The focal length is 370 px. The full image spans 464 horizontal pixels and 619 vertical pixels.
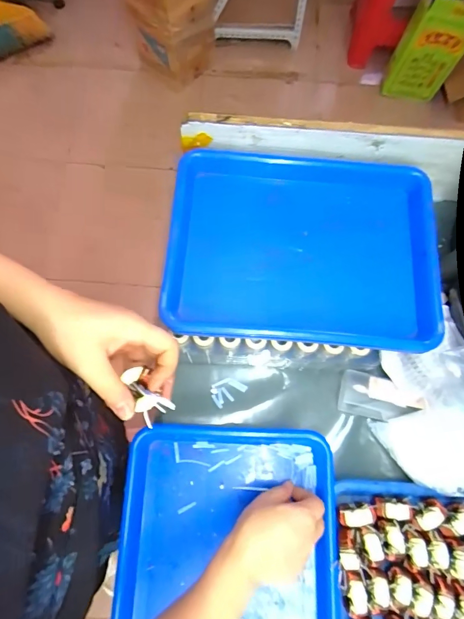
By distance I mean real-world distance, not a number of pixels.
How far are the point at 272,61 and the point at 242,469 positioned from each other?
5.309ft

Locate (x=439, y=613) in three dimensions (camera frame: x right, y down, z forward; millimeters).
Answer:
(221, 325, 394)

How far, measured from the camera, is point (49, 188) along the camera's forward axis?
1449 millimetres

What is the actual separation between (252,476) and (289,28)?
5.222 ft

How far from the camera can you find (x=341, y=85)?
145.7 cm

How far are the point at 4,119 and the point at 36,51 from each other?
0.31 m

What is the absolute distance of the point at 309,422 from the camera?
1.620 ft

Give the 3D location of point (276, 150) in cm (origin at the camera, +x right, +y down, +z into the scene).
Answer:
(6.2, -21.9, 50.9)

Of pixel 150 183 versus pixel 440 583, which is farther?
pixel 150 183

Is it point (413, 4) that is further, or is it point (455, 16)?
point (413, 4)

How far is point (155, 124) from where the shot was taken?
143.2 centimetres

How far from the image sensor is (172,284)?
45.5 centimetres

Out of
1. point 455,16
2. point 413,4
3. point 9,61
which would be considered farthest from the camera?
point 9,61

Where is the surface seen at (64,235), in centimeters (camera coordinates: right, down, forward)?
(-68.6, -30.4, 150.6)

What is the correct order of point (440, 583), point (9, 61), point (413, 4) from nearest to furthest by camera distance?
1. point (440, 583)
2. point (413, 4)
3. point (9, 61)

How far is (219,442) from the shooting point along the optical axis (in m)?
0.48

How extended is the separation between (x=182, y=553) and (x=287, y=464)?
6.48 inches

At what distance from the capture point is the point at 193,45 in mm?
1320

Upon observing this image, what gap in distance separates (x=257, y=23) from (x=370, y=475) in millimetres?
1593

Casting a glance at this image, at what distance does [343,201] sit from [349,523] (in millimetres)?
392

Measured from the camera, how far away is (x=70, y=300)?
308mm

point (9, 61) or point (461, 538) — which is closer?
point (461, 538)

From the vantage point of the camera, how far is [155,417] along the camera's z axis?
47.8 cm
